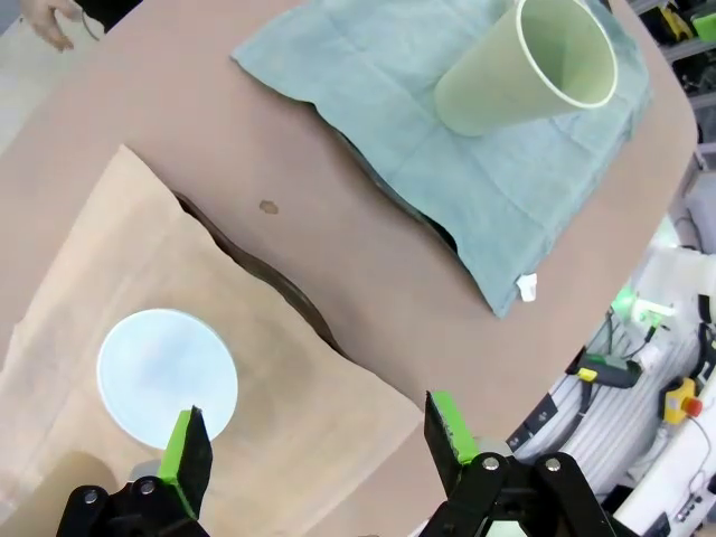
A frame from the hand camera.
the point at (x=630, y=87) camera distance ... 38.5 centimetres
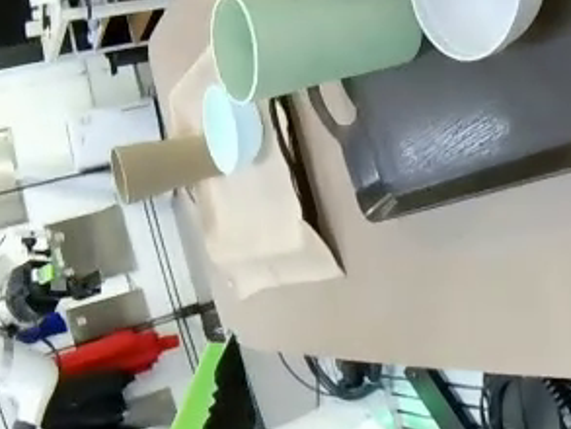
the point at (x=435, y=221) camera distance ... 63.4 centimetres
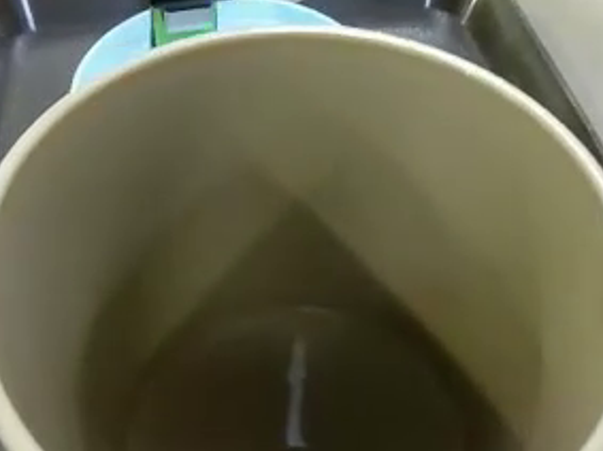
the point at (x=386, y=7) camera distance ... 40.8 centimetres
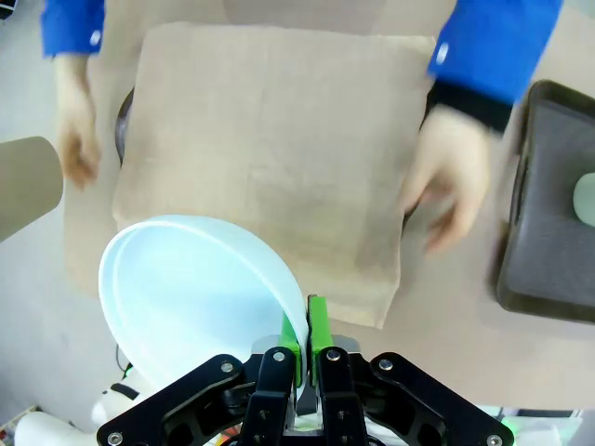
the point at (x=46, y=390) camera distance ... 200.9 centimetres
